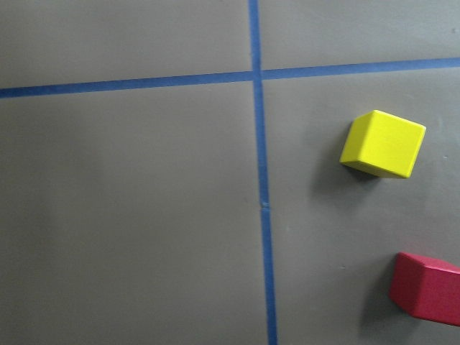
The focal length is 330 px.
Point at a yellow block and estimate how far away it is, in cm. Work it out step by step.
Position in the image: (384, 141)
Edges: (348, 133), (416, 156)
Size in the image = sqrt((416 - 348)^2 + (156 - 133)^2) = 72 px
Actual size: about 6.4 cm
Depth = focal length * actual size / size in the image = 330 * 6.4 / 72 = 29.3 cm
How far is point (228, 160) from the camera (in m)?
0.344
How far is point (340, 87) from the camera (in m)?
0.343
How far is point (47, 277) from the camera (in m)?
0.345
